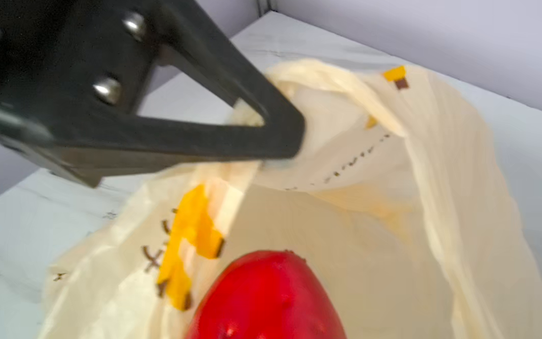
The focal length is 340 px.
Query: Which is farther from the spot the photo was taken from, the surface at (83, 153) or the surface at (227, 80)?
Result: surface at (227, 80)
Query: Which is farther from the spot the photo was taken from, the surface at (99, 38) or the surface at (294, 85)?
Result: surface at (294, 85)
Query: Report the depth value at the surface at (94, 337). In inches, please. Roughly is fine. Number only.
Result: 4
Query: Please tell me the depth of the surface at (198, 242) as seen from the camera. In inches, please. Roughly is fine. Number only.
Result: 4
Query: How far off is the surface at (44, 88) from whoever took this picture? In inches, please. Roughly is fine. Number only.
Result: 3
